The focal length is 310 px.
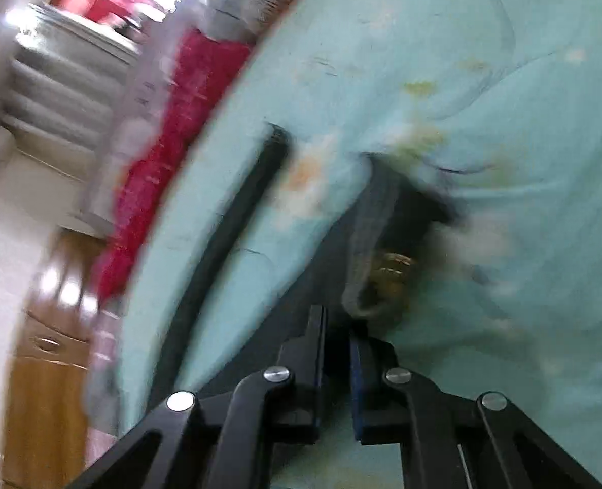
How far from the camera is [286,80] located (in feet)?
1.598

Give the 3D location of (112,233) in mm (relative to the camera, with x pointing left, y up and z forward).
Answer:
(1349, 69, 1933)

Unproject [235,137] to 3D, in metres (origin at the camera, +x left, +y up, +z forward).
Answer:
(0.138, 0.216, 0.605)

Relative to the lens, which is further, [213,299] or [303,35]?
[303,35]

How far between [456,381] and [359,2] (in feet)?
1.655

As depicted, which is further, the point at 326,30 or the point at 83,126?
the point at 83,126

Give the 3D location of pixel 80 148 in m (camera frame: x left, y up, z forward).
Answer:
(1.869, 0.762, 2.041)

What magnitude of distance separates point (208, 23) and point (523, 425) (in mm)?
1169

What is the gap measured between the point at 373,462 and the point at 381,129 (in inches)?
9.02

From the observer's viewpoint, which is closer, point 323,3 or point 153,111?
point 323,3

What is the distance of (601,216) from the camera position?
84 millimetres

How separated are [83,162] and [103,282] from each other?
59.48 inches

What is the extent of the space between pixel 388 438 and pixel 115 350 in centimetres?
132.4

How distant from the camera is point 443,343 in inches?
5.18

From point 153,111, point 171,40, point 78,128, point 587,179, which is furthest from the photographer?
point 78,128

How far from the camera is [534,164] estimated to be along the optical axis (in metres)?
0.116

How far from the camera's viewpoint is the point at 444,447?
0.164 ft

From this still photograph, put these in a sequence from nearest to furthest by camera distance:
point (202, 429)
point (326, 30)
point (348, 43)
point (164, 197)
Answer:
point (202, 429)
point (348, 43)
point (326, 30)
point (164, 197)

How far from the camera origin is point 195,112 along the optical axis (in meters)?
0.864

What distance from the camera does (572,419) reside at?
7.3 cm

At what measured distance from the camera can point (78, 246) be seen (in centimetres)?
174.0

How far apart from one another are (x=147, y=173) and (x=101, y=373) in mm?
796

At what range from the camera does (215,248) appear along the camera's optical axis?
14.94 inches
